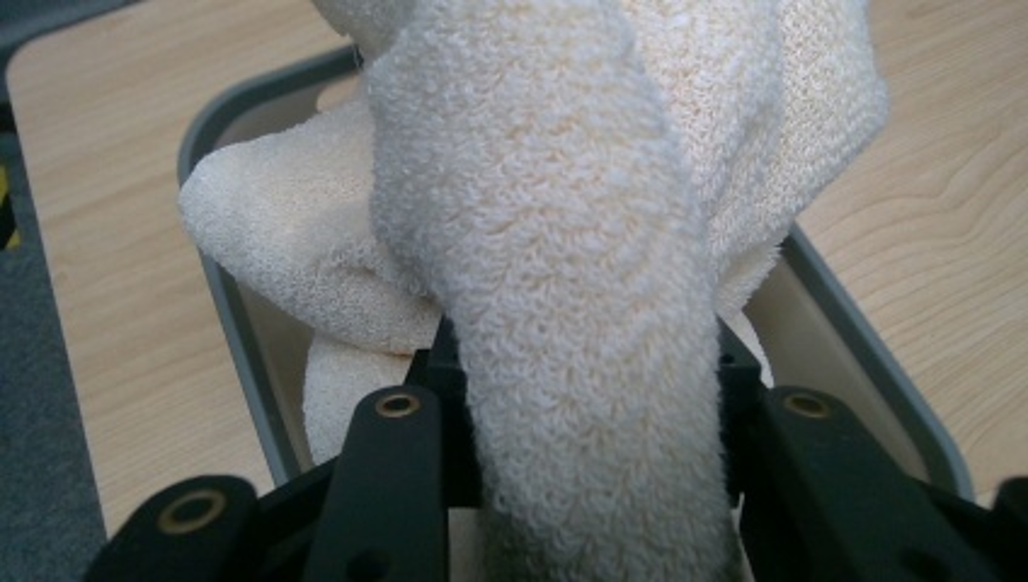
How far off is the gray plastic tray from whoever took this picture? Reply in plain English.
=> The z-distance from the camera to the gray plastic tray is 0.196 meters.
